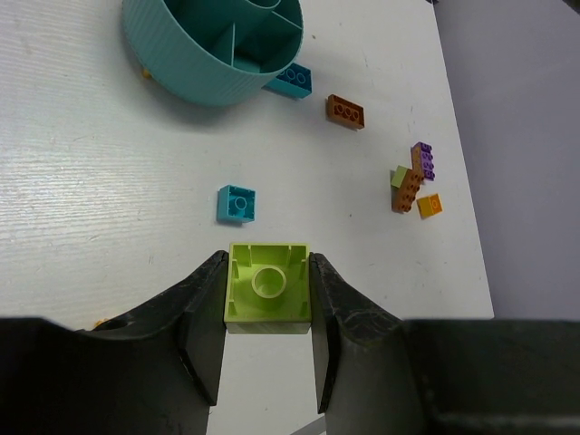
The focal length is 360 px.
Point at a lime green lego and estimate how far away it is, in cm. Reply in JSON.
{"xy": [268, 294], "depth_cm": 14.4}
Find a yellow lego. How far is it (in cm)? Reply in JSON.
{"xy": [430, 204], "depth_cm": 57.8}
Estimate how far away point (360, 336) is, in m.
0.07
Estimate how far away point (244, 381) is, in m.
0.35
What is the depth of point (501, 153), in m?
0.72
